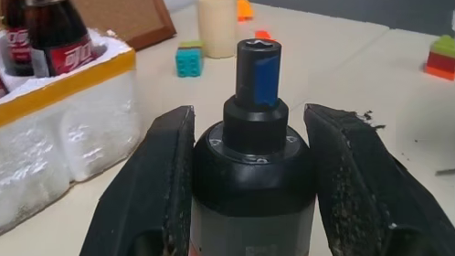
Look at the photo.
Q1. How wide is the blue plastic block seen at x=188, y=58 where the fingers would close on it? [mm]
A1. 34 mm

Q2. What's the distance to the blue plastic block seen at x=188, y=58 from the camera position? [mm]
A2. 471 mm

